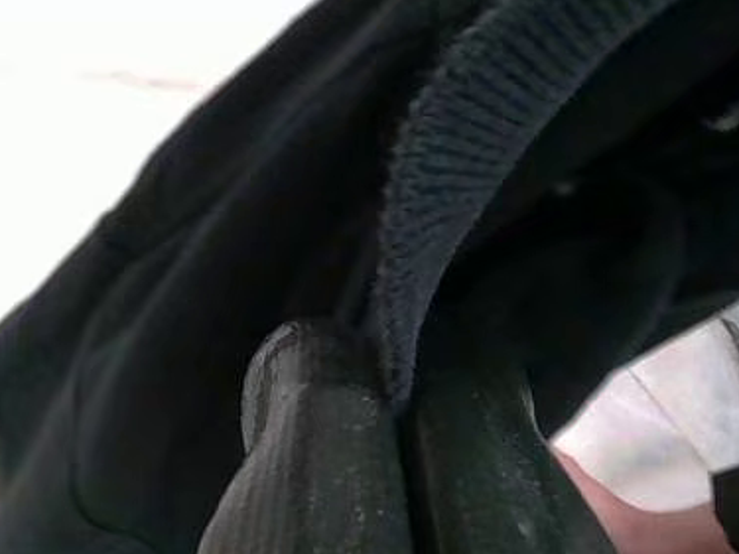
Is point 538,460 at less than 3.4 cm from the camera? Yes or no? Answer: No.
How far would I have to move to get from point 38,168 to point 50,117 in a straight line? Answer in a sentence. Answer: Point 38,168 and point 50,117 sit about 6.9 cm from each other.
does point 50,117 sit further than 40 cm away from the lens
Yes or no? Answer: Yes.
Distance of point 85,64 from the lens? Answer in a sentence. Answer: By my estimate, point 85,64 is 90.3 cm from the camera.
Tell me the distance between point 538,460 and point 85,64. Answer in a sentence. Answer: In the real scene, point 538,460 and point 85,64 are separated by 94.0 cm, point to point.
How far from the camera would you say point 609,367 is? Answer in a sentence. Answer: In this image, the depth of point 609,367 is roughly 14.8 cm.
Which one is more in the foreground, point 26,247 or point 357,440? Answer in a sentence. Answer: Comparing point 26,247 and point 357,440, the smaller distance from the camera belongs to point 357,440.
